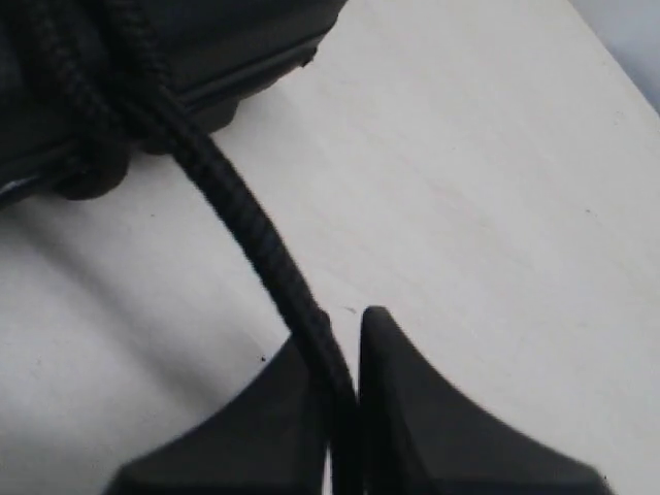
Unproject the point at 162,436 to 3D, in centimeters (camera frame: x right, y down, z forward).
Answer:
(-4.2, 5.3, 12.9)

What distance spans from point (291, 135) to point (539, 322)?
0.461 feet

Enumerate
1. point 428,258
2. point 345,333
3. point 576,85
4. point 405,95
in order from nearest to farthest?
point 345,333
point 428,258
point 405,95
point 576,85

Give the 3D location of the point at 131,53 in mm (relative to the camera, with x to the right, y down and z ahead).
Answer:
(-33, -29, 86)

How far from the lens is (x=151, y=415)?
129 mm

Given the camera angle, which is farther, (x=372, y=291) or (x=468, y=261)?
(x=468, y=261)

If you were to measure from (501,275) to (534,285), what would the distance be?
23mm

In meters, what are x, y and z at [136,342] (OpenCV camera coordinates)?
(-0.050, 0.030, 0.132)

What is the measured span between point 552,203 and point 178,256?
0.668 ft

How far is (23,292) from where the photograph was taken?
0.122 m

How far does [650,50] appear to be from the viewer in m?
0.370

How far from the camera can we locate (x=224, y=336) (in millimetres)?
146

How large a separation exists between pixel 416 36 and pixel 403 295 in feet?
0.436

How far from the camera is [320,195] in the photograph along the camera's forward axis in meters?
0.183

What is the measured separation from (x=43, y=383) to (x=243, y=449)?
0.079 m

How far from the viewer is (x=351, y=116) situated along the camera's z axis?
0.673ft

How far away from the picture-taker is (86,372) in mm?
124

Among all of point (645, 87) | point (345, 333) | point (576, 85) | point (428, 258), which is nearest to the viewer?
point (345, 333)

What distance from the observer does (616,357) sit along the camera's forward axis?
0.257 metres

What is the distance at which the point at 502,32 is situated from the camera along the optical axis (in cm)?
30.0

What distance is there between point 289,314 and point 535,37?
0.996 feet

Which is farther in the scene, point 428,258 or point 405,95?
point 405,95

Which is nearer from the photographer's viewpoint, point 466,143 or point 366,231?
point 366,231
